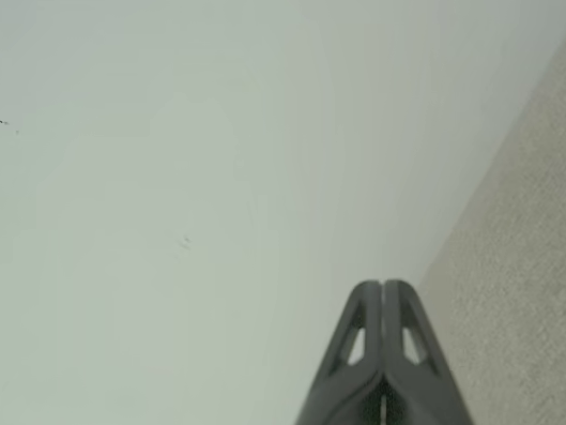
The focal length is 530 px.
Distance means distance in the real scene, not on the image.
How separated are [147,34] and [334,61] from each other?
0.660ft

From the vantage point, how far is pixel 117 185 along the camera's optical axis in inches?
27.72

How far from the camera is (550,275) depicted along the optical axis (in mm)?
246

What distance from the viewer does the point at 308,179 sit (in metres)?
0.658

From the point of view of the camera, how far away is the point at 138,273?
2.511 feet

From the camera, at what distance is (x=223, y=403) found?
87.5 centimetres

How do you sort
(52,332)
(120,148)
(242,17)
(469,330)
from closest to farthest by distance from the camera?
(469,330) → (242,17) → (120,148) → (52,332)

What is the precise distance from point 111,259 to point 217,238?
15.6 cm

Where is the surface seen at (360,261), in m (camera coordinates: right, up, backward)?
(0.105, -0.066, -0.702)

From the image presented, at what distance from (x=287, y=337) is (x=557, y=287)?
0.583 metres

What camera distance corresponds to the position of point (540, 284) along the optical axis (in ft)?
0.830

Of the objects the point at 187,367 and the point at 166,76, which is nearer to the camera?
the point at 166,76

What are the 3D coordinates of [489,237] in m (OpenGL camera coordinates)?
(0.141, -0.016, -0.341)

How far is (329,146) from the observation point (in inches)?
24.95

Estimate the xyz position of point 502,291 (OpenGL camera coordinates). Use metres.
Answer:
(0.130, -0.046, -0.291)

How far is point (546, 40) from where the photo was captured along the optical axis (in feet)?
1.756

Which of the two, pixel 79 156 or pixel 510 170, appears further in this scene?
pixel 79 156

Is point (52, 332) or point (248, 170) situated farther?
point (52, 332)

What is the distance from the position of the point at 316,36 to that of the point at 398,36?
8.8 cm

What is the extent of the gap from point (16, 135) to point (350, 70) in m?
0.406

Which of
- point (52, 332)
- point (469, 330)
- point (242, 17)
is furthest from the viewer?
point (52, 332)

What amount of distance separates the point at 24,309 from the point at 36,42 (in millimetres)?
399

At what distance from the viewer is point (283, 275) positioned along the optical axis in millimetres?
731
